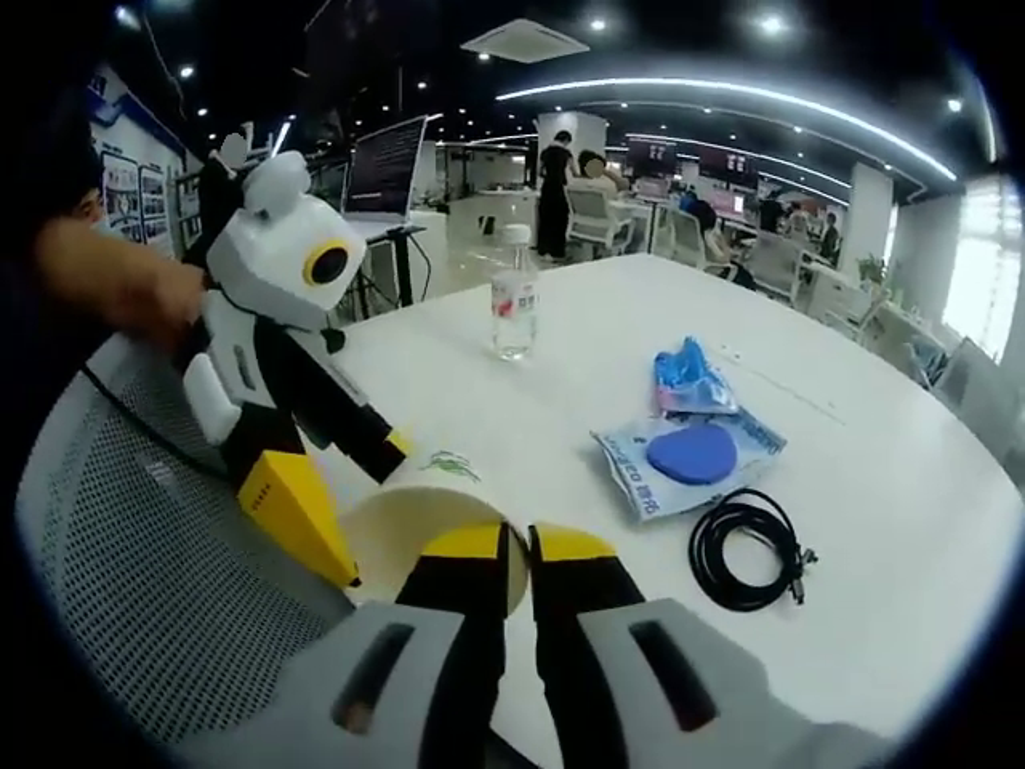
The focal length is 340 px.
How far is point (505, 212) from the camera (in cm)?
475.5
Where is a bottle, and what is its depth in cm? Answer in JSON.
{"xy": [514, 284], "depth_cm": 39.2}
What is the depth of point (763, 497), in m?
0.230
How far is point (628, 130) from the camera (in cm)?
455.5
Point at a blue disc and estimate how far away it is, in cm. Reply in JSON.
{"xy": [695, 455], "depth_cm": 29.4}
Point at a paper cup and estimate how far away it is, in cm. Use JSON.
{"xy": [439, 492], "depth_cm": 11.1}
